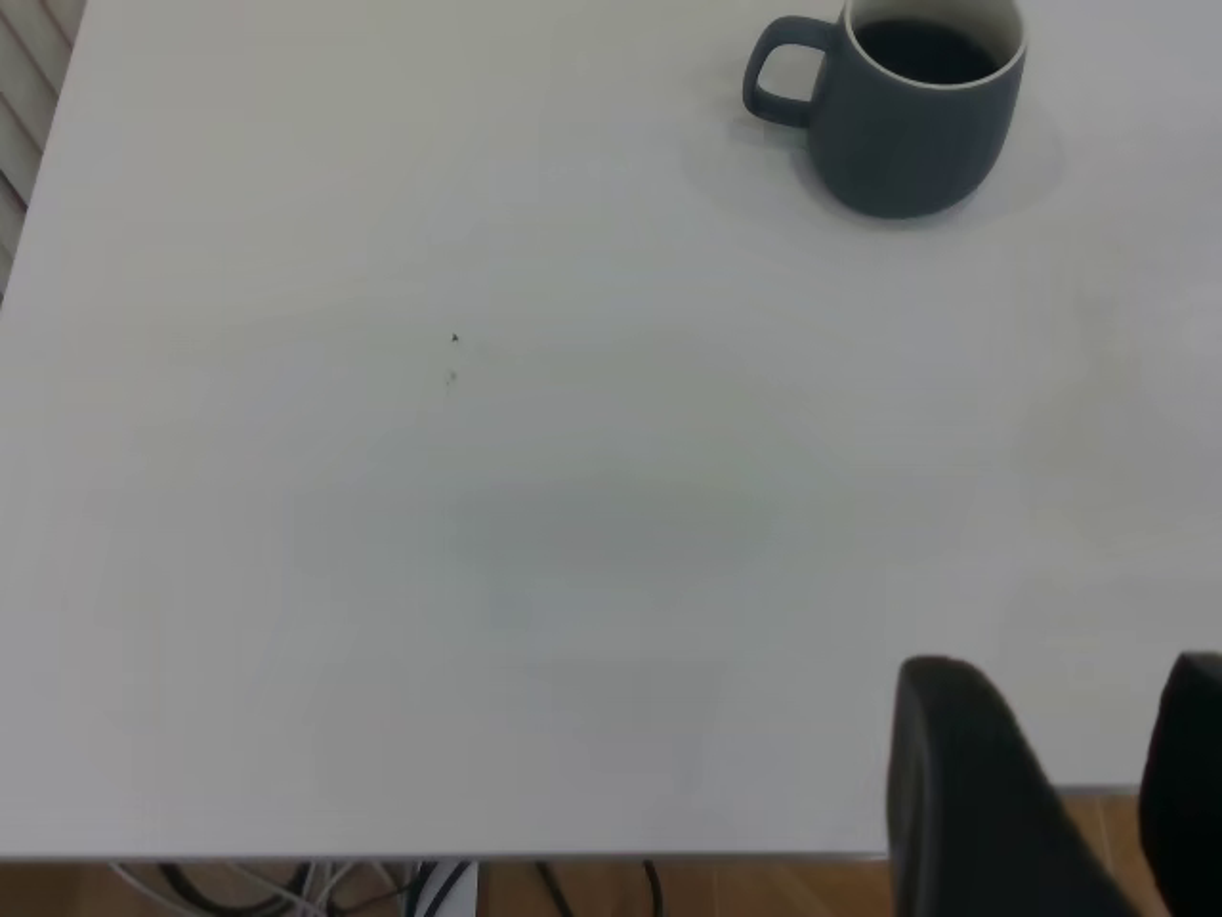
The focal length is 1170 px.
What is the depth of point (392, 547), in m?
0.508
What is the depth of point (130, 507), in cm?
51.8
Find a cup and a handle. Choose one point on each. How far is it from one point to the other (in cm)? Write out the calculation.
Cup: pixel (905, 115), depth ≈ 52.3 cm
Handle: pixel (791, 29), depth ≈ 55.5 cm
Difference across the image ≈ 6.8 cm
Depth difference = 55.5 - 52.3 = 3.2 cm
Straight-line distance = √(difference across the image² + depth difference²) = √(6.8² + 3.2²) = 7.5 cm
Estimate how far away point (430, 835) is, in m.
0.455
